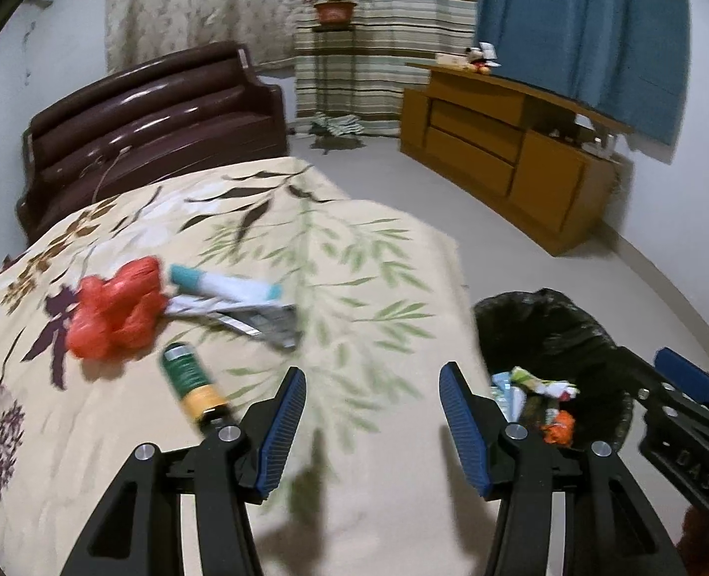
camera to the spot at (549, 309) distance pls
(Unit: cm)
33.2 cm
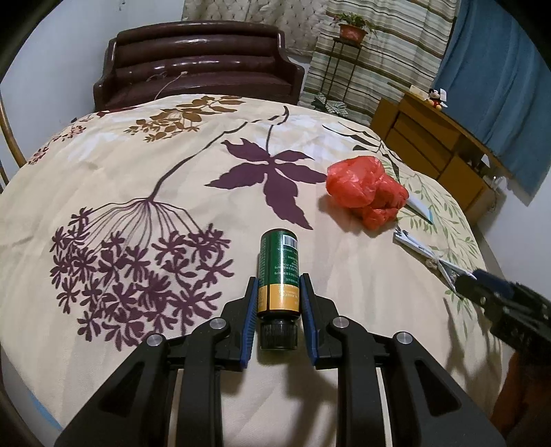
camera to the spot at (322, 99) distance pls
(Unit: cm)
189.5 cm
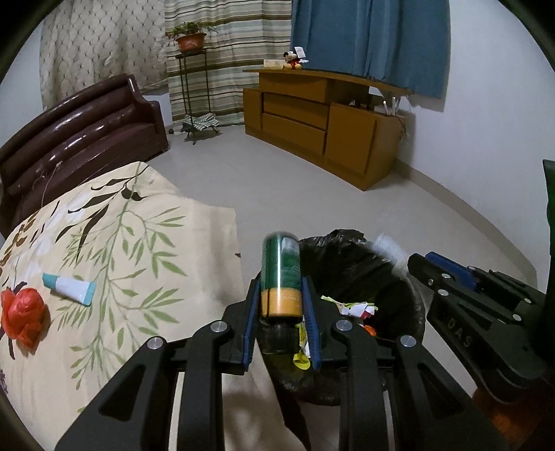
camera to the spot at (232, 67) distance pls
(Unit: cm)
166.0 cm
